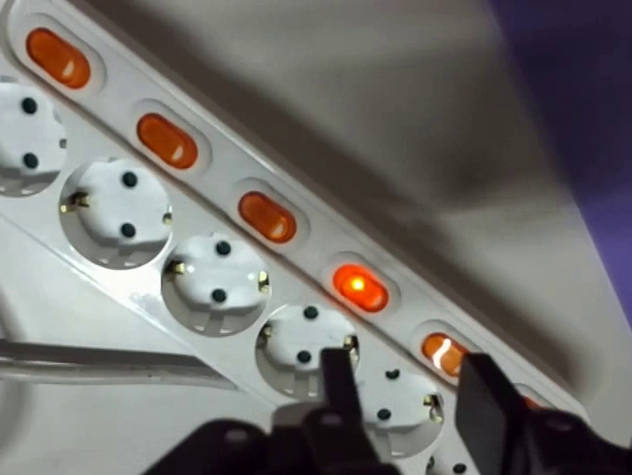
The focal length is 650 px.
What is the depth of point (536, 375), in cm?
23.8
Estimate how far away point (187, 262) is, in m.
0.24
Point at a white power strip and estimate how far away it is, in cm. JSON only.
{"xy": [80, 150], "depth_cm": 21.8}
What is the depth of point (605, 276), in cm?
26.9
